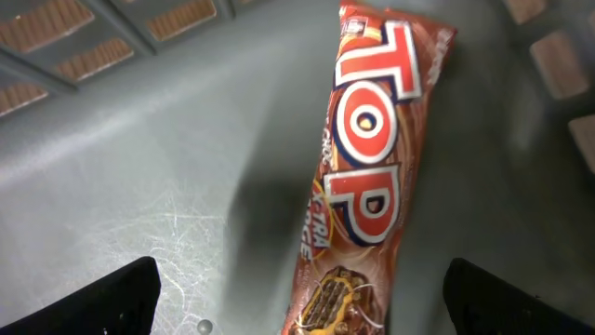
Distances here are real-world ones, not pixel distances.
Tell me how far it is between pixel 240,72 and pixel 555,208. Around 15.9 centimetres.
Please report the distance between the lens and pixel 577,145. Around 12.8 centimetres.
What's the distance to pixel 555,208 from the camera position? Around 14.0 centimetres.
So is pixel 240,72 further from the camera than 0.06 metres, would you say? Yes.
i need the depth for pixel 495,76 Around 13.5 centimetres.
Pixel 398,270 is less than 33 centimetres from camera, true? Yes.
